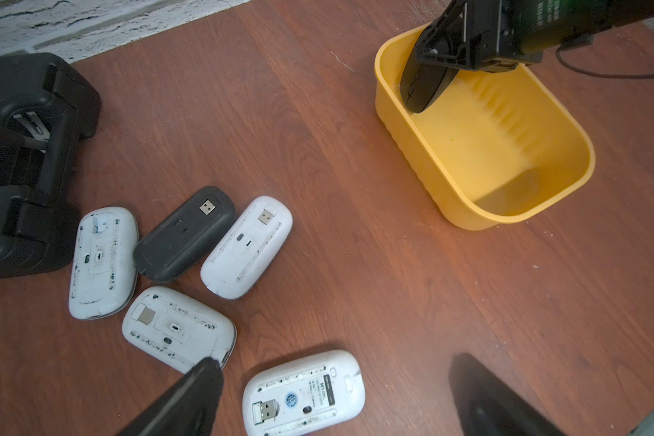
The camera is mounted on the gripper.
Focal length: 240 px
[request] Distance from the jaw tips to the clean white mouse located at (233, 267) along the approach axis? Answer in inches.
[reply] 5.6 inches.
